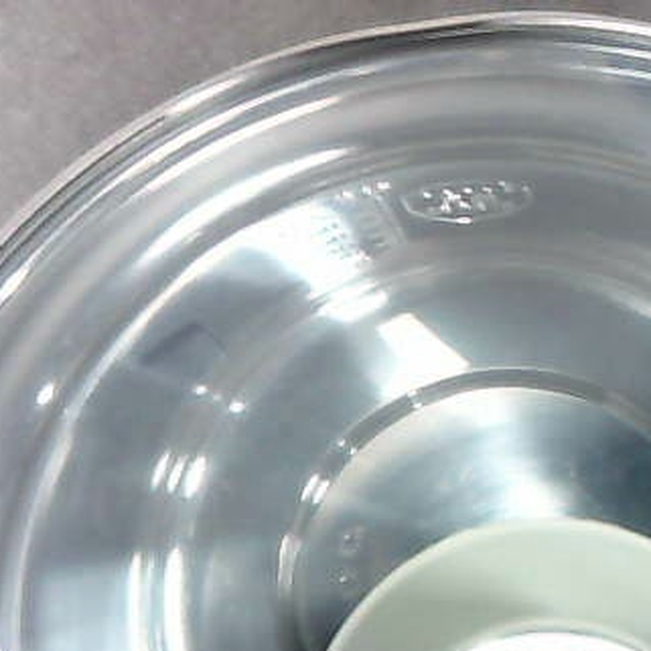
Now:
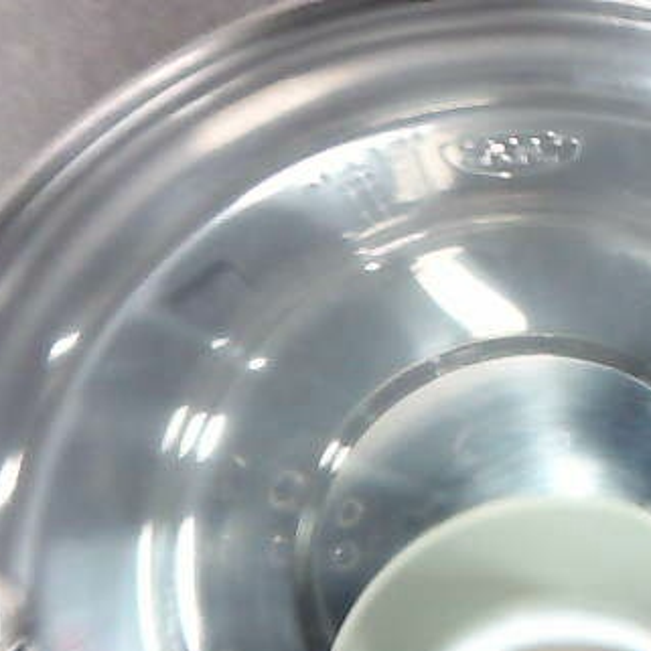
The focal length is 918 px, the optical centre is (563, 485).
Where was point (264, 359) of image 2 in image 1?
[244, 402]
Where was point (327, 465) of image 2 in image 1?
[309, 497]
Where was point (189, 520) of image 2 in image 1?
[176, 551]
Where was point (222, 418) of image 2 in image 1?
[206, 458]
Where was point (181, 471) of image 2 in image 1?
[169, 506]
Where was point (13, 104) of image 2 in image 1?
[14, 165]
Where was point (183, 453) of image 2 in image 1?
[170, 490]
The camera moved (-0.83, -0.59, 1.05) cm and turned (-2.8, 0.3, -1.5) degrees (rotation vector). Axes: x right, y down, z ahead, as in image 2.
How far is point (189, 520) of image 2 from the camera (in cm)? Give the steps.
In image 1: (176, 551)
Lens distortion: small
Corrected for the turn = (176, 551) rotated by (2.8, -0.3, 1.5) degrees = (170, 496)
Shift in y = 496 - 520 = -24 px
Pixels from centre = 496 - 485 = 11 px
Depth = (focal length × move down - pixels from centre × move ahead) / shift = (918 × (-0.59) - 11 × 1.05) / (-24) = (-541.62 - 11.55) / (-24) = -553.17 / (-24) = 23.0 cm
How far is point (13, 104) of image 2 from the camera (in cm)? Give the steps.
In image 1: (14, 165)
Lens distortion: small
Corrected for the turn = (14, 165) rotated by (2.8, -0.3, 1.5) degrees = (6, 98)
Shift in x = 6 - 13 = -7 px, too small to triangulate
Estimated depth ≈ 28.8 cm
